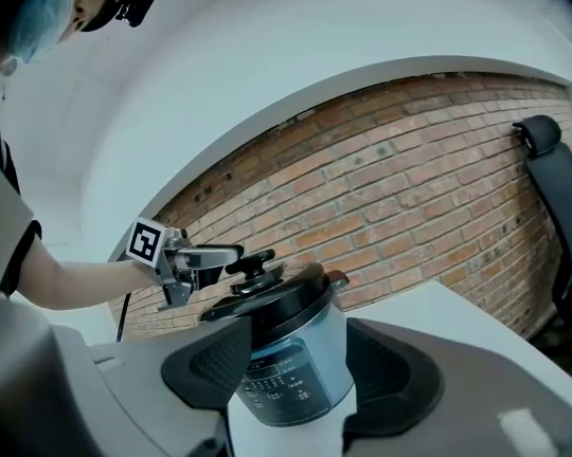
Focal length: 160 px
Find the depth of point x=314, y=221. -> 0.515 metres from the camera.
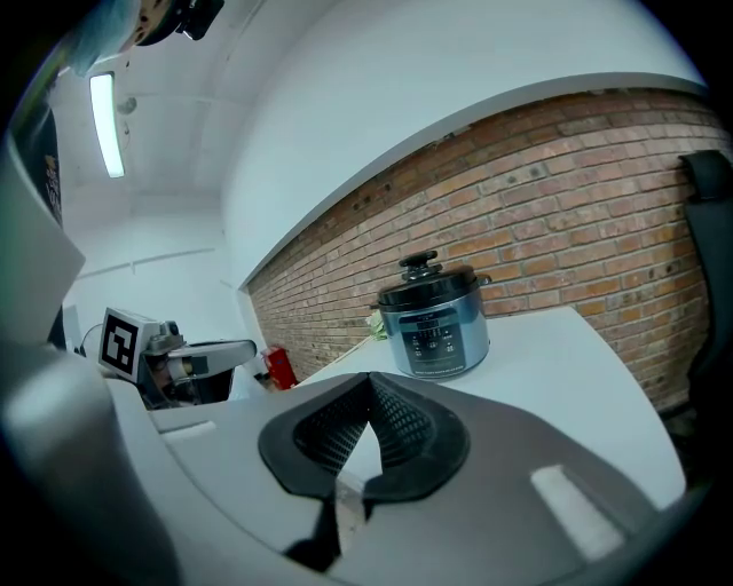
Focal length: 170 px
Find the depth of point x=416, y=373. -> 0.336 metres from the camera.
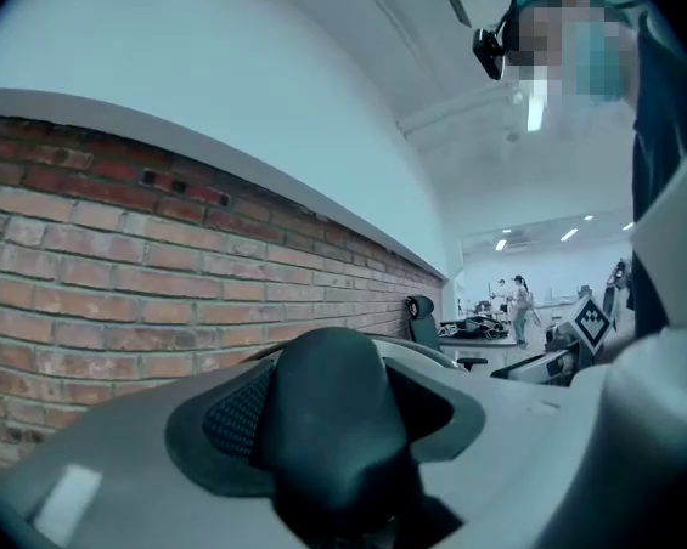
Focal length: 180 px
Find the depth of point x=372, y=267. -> 0.983 metres from the camera.
